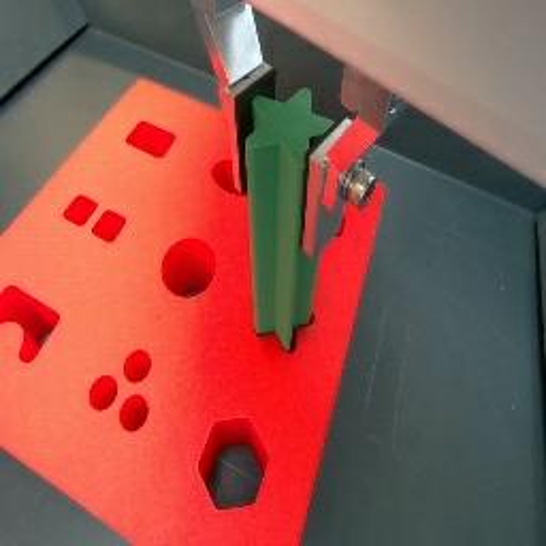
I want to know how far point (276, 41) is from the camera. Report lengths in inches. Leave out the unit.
13.2
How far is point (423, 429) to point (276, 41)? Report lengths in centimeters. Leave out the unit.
29.5
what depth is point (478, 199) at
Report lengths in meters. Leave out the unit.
0.327
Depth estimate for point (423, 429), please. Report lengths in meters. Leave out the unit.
0.227
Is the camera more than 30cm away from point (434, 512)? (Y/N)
N.
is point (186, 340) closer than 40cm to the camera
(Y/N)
Y.
